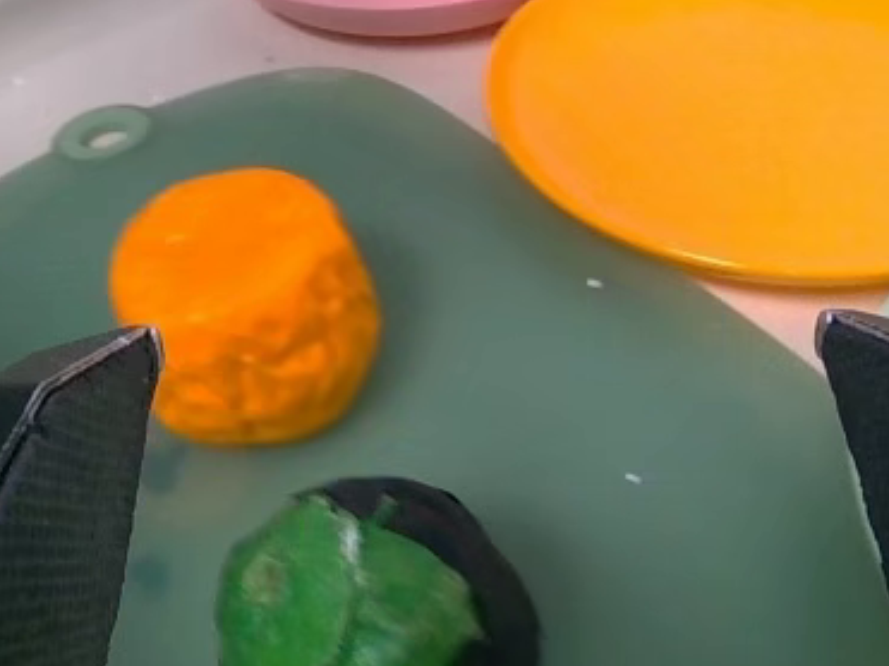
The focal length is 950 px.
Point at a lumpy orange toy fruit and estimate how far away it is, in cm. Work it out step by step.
Position in the image: (240, 264)
Edges: (195, 177), (299, 437)
Size in pixels = √((299 − 195)² + (437 − 177)²) = 280 px
Actual size ≈ 7.2 cm
Depth = focal length × actual size ÷ size in pixels = 950 × 7.2 ÷ 280 = 24.4 cm
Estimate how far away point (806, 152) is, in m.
0.319
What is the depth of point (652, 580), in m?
0.216
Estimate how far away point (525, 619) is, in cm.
17.0
